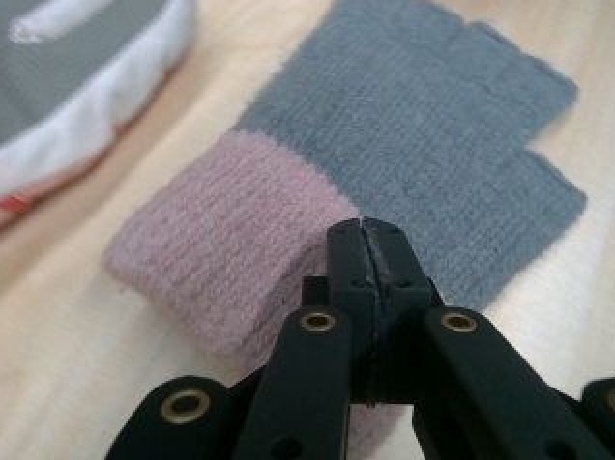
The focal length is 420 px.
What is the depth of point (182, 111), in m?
0.144
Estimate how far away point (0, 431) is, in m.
0.104
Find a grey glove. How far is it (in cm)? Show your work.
Location: (416, 120)
Edges: (259, 96), (483, 308)
Size in the image = sqrt((483 - 259)^2 + (308 - 96)^2) = 308 px
True size ≈ 10.1 cm
Depth = focal length * true size / size in the image = 420 * 10.1 / 308 = 13.8 cm
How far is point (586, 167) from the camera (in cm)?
14.8
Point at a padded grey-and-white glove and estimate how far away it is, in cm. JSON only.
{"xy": [31, 84], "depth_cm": 11.4}
